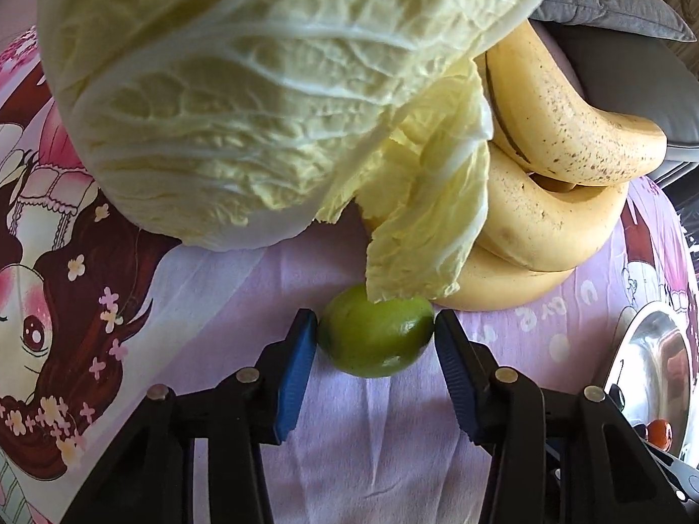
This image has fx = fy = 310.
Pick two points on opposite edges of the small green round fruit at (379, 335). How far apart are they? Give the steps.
Actual size ≈ 4.3 cm
Endpoints: (320, 320), (427, 347)
Size in pixels = sqrt((427 - 320)^2 + (347 - 320)^2) = 110 px
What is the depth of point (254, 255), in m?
0.132
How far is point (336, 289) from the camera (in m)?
0.137
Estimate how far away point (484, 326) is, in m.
0.156
